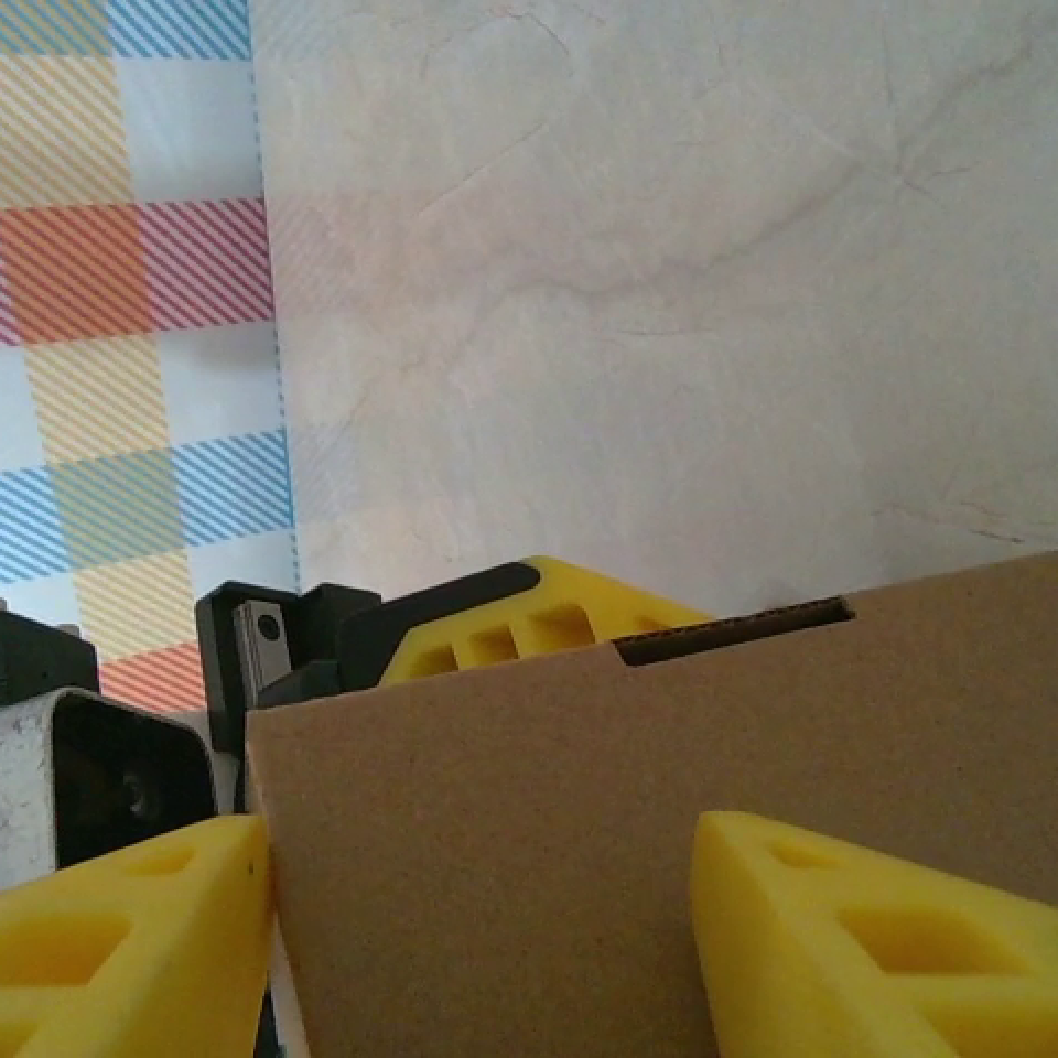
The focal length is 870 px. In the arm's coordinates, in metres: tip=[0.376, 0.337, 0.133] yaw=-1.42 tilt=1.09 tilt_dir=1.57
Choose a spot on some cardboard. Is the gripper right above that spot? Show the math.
Cardboard: at (486, 827)
Going straight down, the gripper lands at: (518, 845)
Offset right in the picture ≈ -0.004 m
Offset up in the picture ≈ 0.000 m
Picture right, in the arm's axes = (cos(yaw), sin(yaw)) = (cos(-1.42), sin(-1.42)) = (0.150, -0.989)
Picture up, in the arm's axes = (-sin(yaw), cos(yaw)) = (0.989, 0.150)
Move = offset right × picture right + offset up × picture up = -0.004 × (0.150, -0.989) + 0.000 × (0.989, 0.150) = (-0.001, 0.004) m
New position = tip + move = (0.376, 0.337) + (-0.001, 0.004) = (0.375, 0.341) m
Length of the move = √((-0.001)² + 0.004²) = 0.004 m
Lined up (within 0.02 m)? 0.004 < 0.02, so yes
